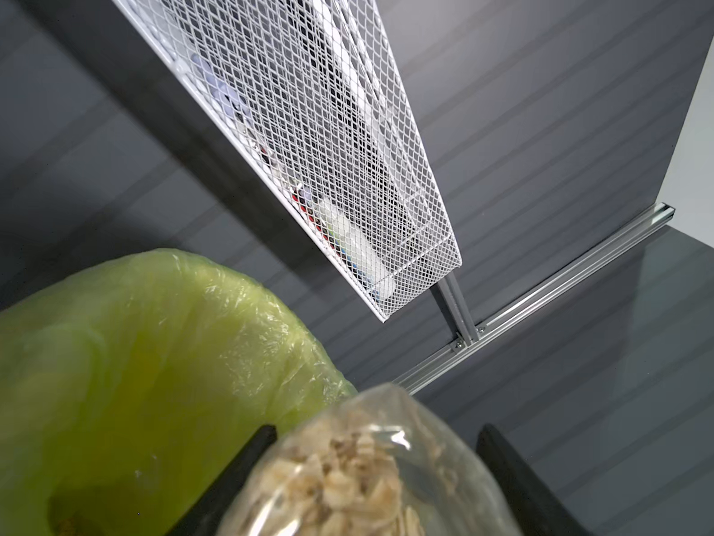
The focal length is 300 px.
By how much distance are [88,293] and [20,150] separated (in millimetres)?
229

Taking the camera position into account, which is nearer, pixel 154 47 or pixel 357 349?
pixel 154 47

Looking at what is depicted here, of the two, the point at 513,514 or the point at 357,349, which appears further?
the point at 357,349

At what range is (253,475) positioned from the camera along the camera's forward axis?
7.7 cm

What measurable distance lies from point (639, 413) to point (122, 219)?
78.0 centimetres

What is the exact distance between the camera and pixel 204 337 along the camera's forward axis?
8.66 inches

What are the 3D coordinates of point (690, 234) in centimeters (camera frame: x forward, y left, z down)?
(58.5, -69.0, -6.6)

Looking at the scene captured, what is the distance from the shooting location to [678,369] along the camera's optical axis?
0.488 meters

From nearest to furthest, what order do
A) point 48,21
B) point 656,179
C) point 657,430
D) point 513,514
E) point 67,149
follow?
point 513,514 < point 48,21 < point 67,149 < point 657,430 < point 656,179

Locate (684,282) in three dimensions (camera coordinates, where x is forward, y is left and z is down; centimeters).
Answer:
(54.8, -63.5, 2.5)

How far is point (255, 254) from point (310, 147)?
157 millimetres

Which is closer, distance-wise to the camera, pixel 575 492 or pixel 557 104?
pixel 557 104

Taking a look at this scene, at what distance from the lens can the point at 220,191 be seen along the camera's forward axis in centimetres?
33.1

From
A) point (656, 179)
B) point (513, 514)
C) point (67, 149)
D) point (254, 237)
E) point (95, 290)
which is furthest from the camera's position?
point (656, 179)

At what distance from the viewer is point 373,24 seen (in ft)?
0.558

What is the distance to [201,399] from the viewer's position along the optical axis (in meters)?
0.241

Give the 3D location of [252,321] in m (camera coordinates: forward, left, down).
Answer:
(0.246, 0.081, 0.039)

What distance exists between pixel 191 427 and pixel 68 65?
10.78 inches

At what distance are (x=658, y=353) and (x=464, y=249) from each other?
1.307ft

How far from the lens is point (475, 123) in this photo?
1.216 ft

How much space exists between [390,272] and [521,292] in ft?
1.553

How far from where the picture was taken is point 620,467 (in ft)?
1.518

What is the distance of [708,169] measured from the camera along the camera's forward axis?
50.2 cm
